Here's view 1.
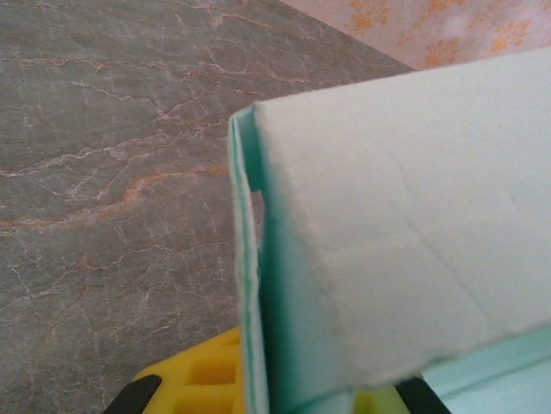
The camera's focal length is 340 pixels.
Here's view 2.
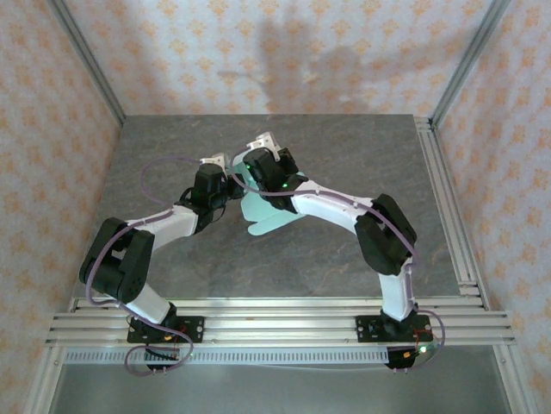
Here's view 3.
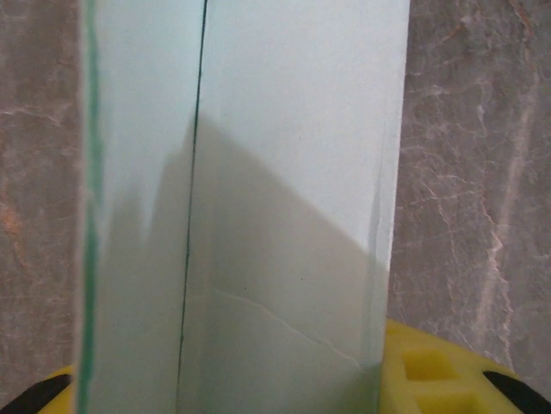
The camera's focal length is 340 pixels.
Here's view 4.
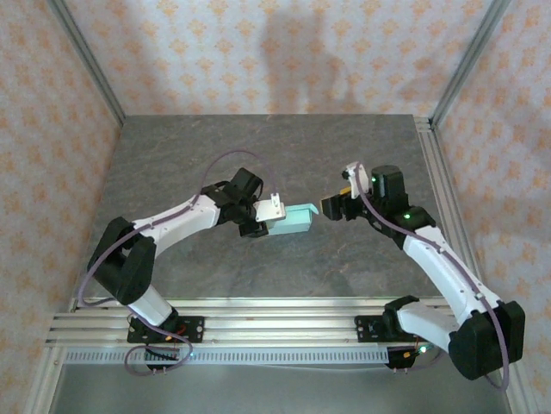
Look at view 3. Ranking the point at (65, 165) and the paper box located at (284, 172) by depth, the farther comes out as the point at (65, 165).
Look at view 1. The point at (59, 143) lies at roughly twenty centimetres from the camera.
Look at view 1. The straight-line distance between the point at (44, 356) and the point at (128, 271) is five centimetres.
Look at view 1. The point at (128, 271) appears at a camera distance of nineteen centimetres.
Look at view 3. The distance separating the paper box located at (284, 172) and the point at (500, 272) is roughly fourteen centimetres.
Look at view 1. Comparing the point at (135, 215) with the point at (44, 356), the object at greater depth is the point at (135, 215).
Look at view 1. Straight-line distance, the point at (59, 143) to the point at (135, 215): six centimetres.
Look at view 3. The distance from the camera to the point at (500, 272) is fifteen centimetres.
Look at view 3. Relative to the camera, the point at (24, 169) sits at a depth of nineteen centimetres.
